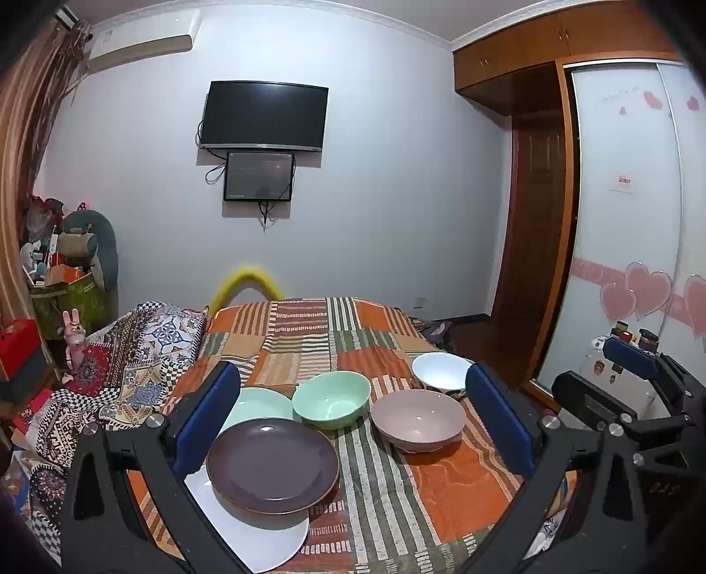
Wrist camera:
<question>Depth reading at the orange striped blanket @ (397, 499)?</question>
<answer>0.286 metres</answer>
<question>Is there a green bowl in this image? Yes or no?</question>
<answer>Yes</answer>
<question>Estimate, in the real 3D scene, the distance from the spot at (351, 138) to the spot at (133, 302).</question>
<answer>1.779 metres</answer>
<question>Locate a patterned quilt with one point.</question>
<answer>(133, 358)</answer>
